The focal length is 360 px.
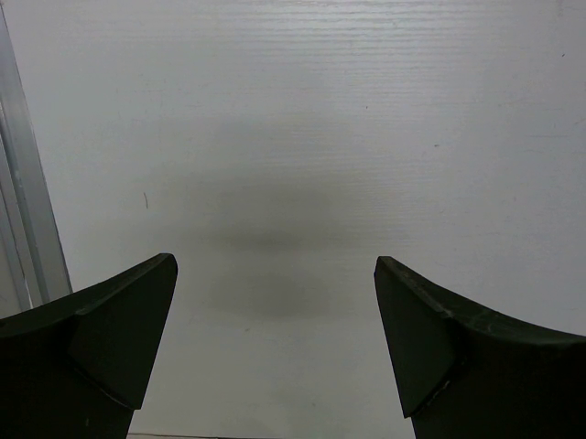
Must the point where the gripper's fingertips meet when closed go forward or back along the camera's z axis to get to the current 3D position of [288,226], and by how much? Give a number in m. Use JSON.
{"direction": "forward", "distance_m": 0.138}

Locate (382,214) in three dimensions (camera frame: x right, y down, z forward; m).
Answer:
(0.075, -0.007, 0.280)

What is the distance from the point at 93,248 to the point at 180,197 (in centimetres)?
9.1

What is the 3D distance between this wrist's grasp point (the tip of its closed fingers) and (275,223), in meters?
0.138

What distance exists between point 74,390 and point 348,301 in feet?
0.820

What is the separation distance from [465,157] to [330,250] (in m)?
0.122

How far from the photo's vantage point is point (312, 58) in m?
0.246

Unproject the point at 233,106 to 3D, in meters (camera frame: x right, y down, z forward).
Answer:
(-0.038, -0.084, 0.259)

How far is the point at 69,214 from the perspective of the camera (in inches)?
11.51

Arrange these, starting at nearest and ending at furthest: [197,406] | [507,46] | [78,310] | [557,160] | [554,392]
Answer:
1. [554,392]
2. [78,310]
3. [507,46]
4. [557,160]
5. [197,406]

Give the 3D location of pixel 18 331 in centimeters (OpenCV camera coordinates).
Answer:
(-5.2, 2.1, 6.9)

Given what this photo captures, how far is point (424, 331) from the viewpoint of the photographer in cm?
9.7

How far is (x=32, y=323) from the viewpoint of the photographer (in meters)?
0.076

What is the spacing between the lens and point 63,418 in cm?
7.8

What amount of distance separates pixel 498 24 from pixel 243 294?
0.271 metres

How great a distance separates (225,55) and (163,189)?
111 mm

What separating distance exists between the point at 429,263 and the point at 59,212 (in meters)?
0.305

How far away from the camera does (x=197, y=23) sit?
0.241m

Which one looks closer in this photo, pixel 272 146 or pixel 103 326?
pixel 103 326

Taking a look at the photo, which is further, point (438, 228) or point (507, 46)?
point (438, 228)

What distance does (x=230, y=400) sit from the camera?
35.0 cm

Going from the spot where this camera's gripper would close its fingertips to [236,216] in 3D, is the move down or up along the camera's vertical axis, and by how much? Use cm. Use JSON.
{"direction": "up", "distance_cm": 2.2}

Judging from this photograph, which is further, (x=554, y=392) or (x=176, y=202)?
(x=176, y=202)

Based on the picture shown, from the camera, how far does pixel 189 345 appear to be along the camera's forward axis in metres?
0.330

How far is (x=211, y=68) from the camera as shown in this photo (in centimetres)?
25.1

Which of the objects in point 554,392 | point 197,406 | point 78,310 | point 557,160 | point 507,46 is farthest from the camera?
point 197,406

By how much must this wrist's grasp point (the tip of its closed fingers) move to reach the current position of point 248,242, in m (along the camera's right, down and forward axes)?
(-0.025, -0.001, 0.144)
